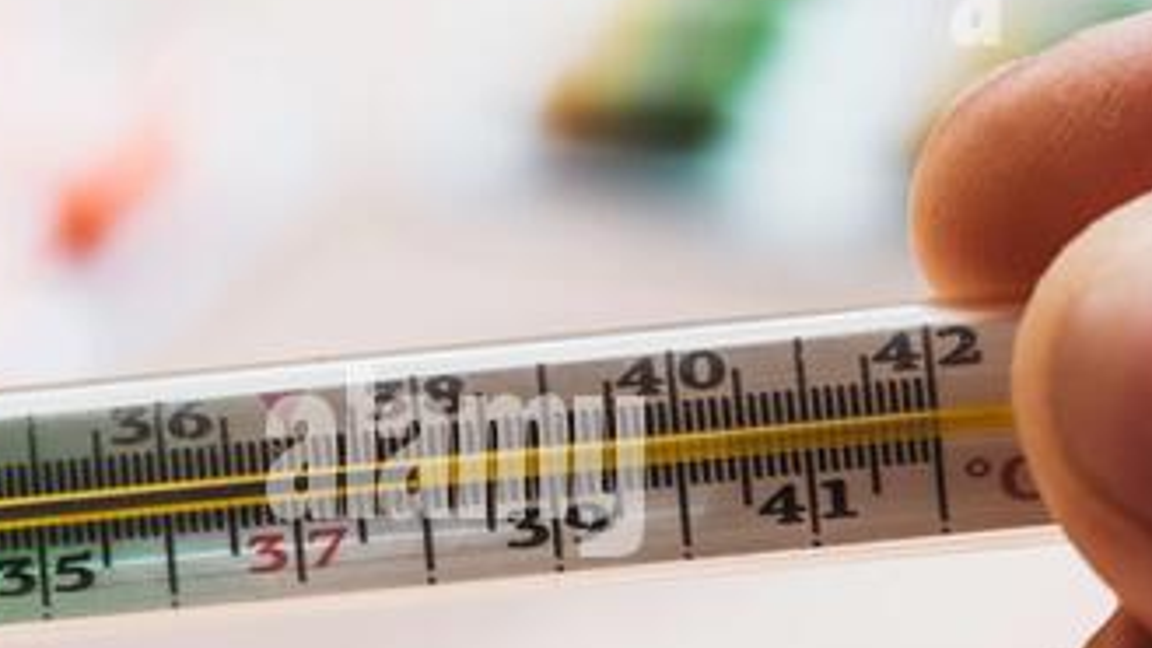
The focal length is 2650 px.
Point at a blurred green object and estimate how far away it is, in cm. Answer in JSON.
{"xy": [674, 57], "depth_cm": 18.0}
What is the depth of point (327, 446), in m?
0.136
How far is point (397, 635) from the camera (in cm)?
17.7
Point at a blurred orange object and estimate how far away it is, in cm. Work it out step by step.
Position in the image: (106, 194)
Edge pixels: (57, 246), (159, 134)
Size in pixels = sqrt((159 - 57)^2 + (246 - 134)^2) = 151 px
Actual size: about 1.0 cm
Depth = focal length * actual size / size in pixels = 2650 * 1.0 / 151 = 17.5 cm
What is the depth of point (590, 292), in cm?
17.9
